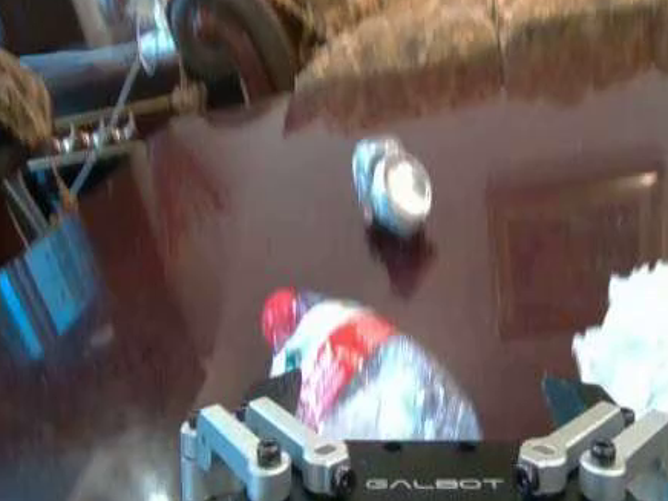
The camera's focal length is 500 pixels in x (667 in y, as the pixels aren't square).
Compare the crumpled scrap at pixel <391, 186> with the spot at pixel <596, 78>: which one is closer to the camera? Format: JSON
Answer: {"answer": "crumpled scrap at pixel <391, 186>"}
